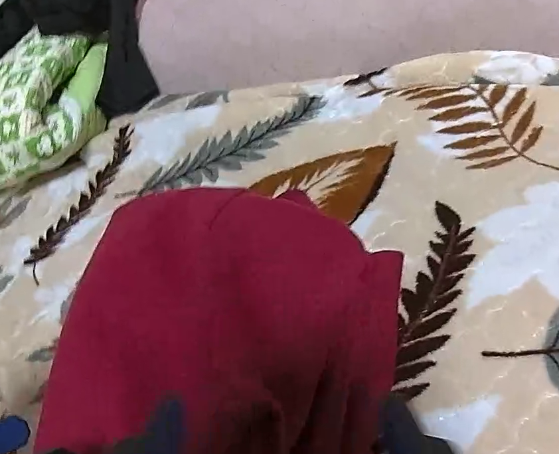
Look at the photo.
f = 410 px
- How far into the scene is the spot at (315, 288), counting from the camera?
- ~0.195 m.
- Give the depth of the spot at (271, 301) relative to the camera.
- ~0.194 m.
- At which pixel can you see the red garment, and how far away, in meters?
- (232, 330), 0.190 m
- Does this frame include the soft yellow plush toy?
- No.
